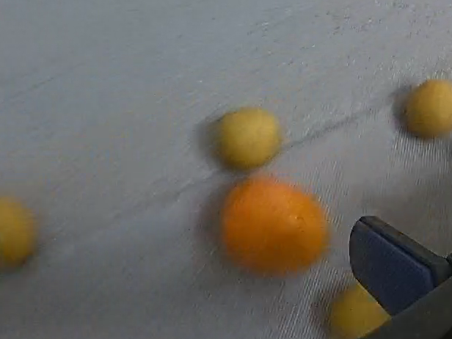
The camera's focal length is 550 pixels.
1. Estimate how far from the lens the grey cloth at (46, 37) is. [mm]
About 244 mm
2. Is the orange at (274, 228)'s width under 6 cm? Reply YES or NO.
YES
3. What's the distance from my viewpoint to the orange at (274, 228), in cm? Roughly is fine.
About 18 cm
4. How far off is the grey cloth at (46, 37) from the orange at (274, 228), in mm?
About 133 mm
